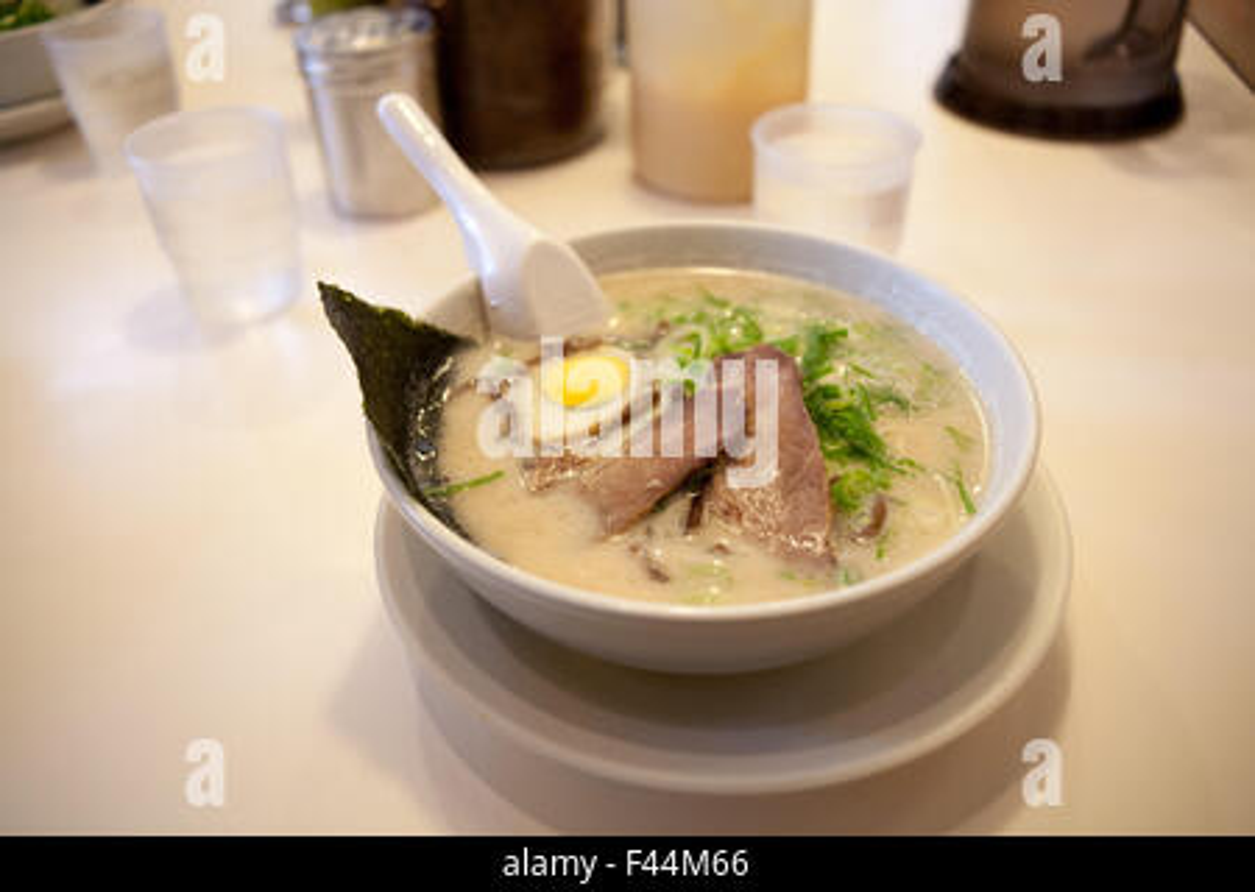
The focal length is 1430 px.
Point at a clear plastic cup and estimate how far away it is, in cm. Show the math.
Position in the image: (221, 207)
Edge pixels: (191, 112), (260, 316)
Span in the image = sqrt((260 - 191)^2 + (316 - 112)^2) = 215 px
Real span: about 9.8 cm
Depth = focal length * real span / span in the image = 1430 * 9.8 / 215 = 65.2 cm
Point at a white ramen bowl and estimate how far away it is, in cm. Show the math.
Position in the image: (782, 614)
Edge pixels: (492, 603), (1005, 341)
Span in the image = sqrt((1005 - 492)^2 + (603 - 341)^2) = 576 px
Real span: about 15.5 cm
Depth = focal length * real span / span in the image = 1430 * 15.5 / 576 = 38.5 cm
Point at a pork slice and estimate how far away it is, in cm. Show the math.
Position in the image: (793, 478)
Edge pixels: (765, 347), (790, 558)
Span in the image = sqrt((790 - 765)^2 + (558 - 347)^2) = 212 px
Real span: about 6.4 cm
Depth = focal length * real span / span in the image = 1430 * 6.4 / 212 = 43.2 cm
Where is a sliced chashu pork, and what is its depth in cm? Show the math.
Position in the image: (743, 508)
Edge pixels: (522, 469), (824, 469)
Span in the image = 824 - 522 = 302 px
Real span: about 9.2 cm
Depth = focal length * real span / span in the image = 1430 * 9.2 / 302 = 43.6 cm
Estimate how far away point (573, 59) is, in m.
0.728
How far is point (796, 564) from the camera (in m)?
0.418
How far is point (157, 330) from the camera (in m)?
0.654
